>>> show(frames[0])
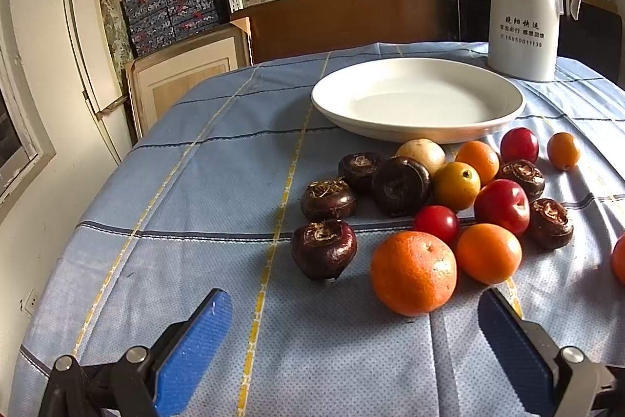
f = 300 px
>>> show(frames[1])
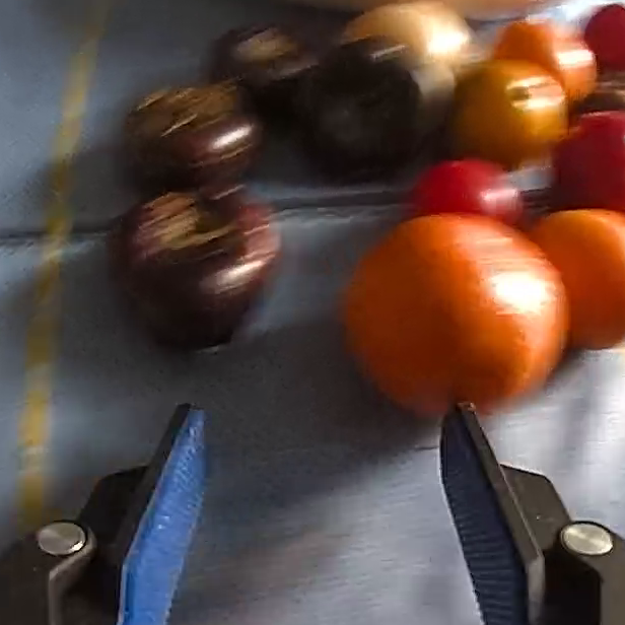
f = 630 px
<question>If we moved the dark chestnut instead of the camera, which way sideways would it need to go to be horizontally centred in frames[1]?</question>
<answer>Right.</answer>
